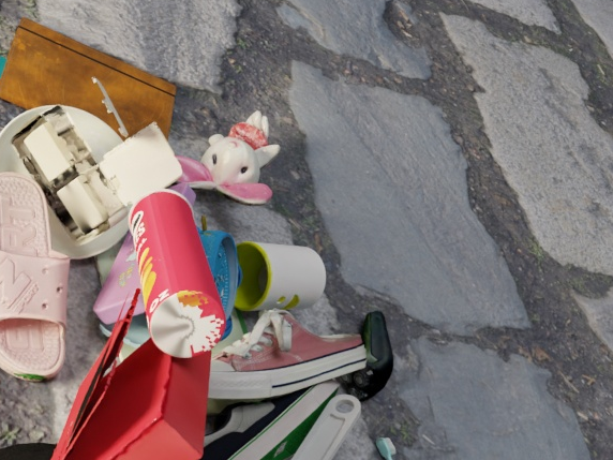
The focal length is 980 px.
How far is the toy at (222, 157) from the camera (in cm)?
131.4
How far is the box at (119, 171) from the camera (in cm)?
104.6
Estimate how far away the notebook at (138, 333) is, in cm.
115.1
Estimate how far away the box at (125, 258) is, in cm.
113.0
